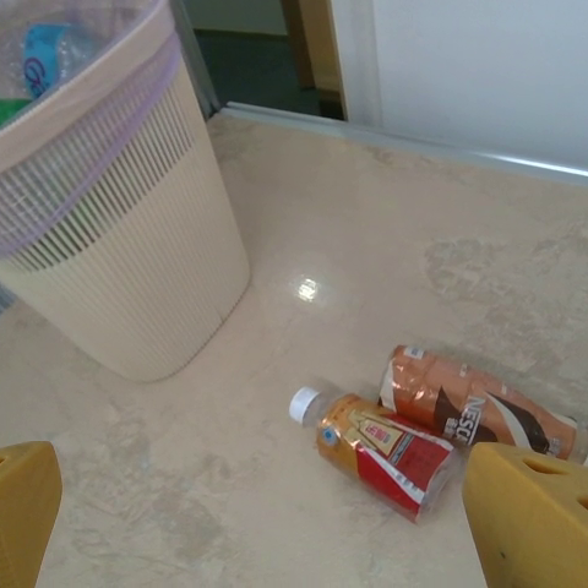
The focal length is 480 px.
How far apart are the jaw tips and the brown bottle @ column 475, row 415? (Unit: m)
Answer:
0.305
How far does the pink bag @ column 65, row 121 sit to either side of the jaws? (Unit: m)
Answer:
0.121 left
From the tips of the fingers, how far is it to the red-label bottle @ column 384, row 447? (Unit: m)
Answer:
0.278
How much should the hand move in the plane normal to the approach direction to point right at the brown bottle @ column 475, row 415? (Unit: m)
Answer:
0.155 right, 0.166 down
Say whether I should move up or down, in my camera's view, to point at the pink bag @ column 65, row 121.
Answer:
up
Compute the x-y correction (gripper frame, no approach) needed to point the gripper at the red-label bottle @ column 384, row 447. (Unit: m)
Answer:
0.087 right, 0.183 down
